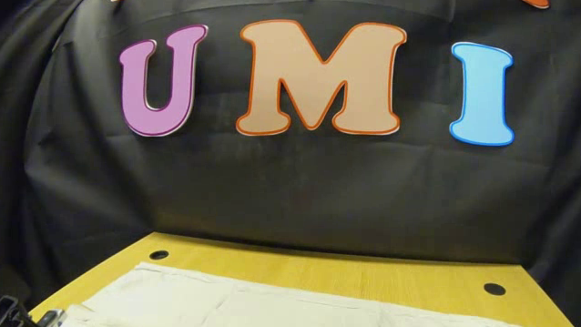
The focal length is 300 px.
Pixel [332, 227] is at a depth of 627 mm.
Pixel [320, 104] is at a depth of 584 mm.
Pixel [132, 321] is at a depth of 384 mm.
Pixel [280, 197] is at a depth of 638 mm.
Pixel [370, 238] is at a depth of 616 mm.
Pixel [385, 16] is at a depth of 554 mm.
